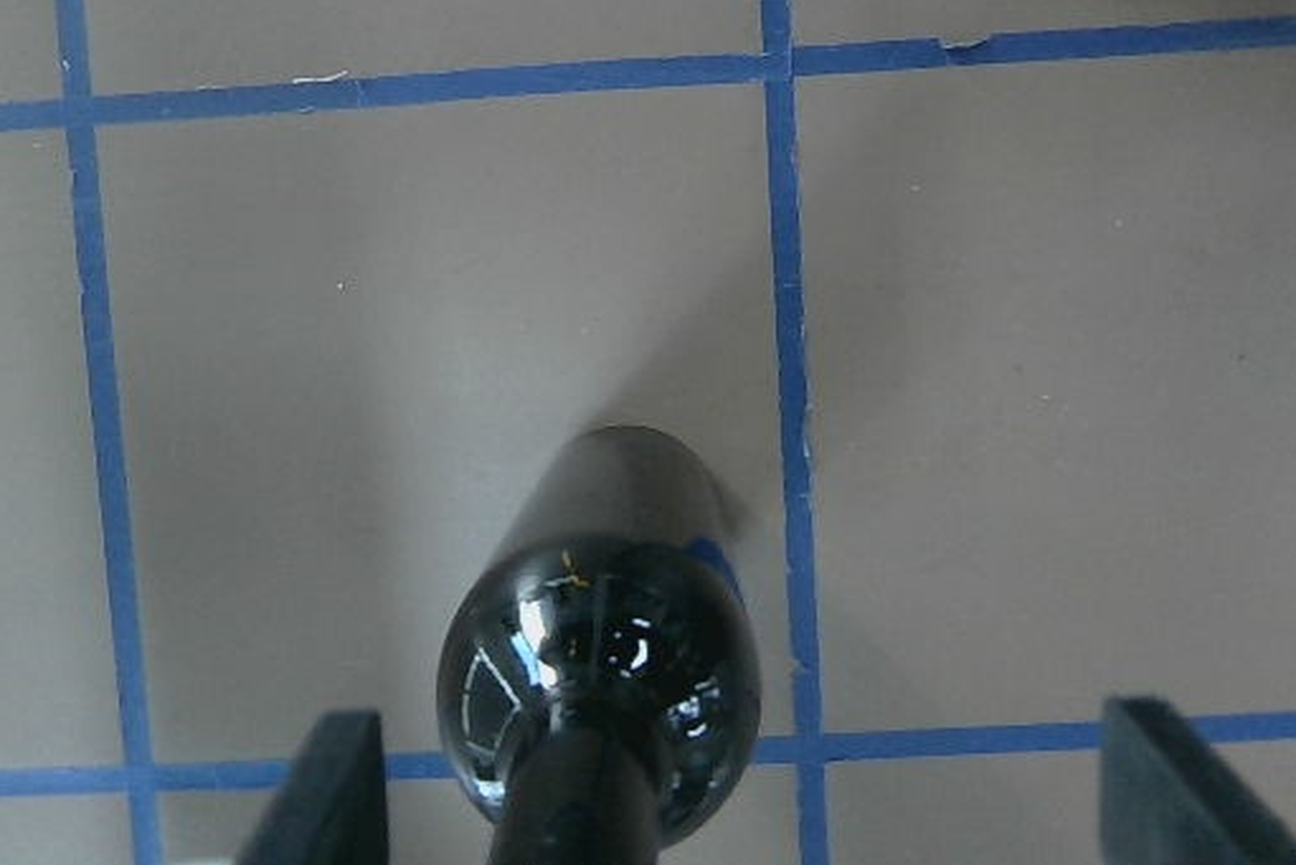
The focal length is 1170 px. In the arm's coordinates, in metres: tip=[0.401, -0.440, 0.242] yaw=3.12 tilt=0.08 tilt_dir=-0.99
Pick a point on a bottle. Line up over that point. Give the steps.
Bottle: at (597, 688)
Spot straight below the gripper: (719, 445)
Gap right in the image: about -0.027 m
Gap up in the image: about -0.022 m
Image right, in the arm's axes = (cos(yaw), sin(yaw)) = (cos(3.12), sin(3.12)) = (-1.000, 0.022)
Image up, in the arm's axes = (-sin(yaw), cos(yaw)) = (-0.022, -1.000)
Move = gap right * image right + gap up * image up = -0.027 * (-1.000, 0.022) + (-0.022) * (-0.022, -1.000) = (0.027, 0.021) m
New position = tip + move = (0.401, -0.440) + (0.027, 0.021) = (0.428, -0.419) m
Distance to move = sqrt(0.027^2 + 0.021^2) = 0.034 m
Lined up to begin with (within 0.02 m)? 0.034 >= 0.02, so no
